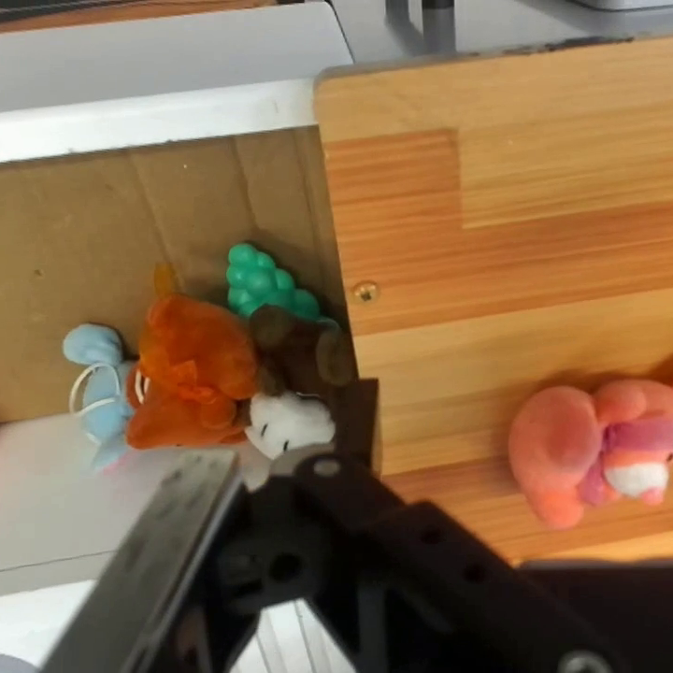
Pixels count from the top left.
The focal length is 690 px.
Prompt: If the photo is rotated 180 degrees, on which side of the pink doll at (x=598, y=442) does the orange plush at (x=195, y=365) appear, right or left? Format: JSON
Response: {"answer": "right"}

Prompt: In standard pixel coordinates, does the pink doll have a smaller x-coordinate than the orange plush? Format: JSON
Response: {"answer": "no"}

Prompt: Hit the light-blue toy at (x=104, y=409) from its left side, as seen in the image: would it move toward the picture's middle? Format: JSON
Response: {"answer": "yes"}

